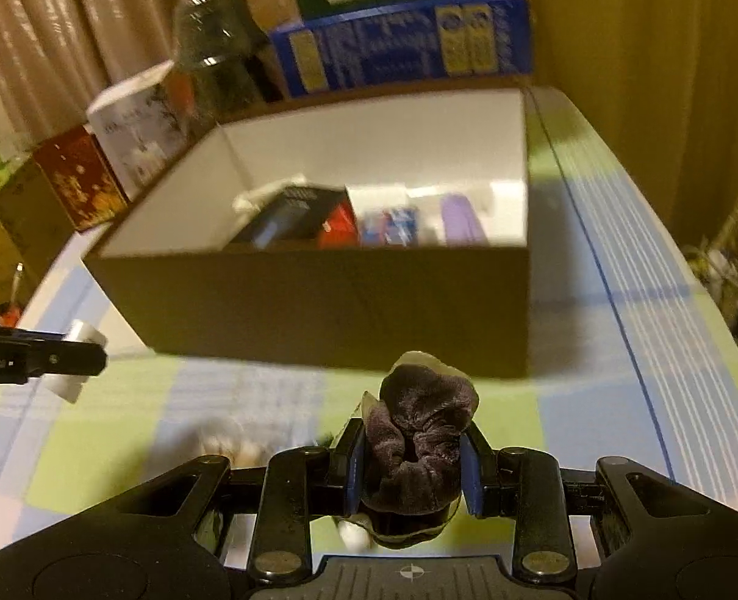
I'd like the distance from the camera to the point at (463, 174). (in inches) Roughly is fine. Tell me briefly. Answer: The point at (463, 174) is at a depth of 18 inches.
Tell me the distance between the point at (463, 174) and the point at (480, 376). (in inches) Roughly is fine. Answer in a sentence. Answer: The segment joining the point at (463, 174) and the point at (480, 376) has a length of 10 inches.
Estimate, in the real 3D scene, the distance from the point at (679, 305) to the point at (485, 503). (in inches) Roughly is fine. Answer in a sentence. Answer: Going straight from the point at (679, 305) to the point at (485, 503) covers 12 inches.
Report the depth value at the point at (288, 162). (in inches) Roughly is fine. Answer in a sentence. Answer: Looking through the camera, the point at (288, 162) is about 19 inches away.
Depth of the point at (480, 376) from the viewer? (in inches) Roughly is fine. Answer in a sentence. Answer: The distance between the lens and the point at (480, 376) is 12 inches.
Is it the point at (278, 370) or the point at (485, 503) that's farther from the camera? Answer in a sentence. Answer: Between the point at (278, 370) and the point at (485, 503), the more distant from the lens is the point at (278, 370).
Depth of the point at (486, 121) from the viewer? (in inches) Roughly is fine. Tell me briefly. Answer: The point at (486, 121) sits 16 inches from the camera.
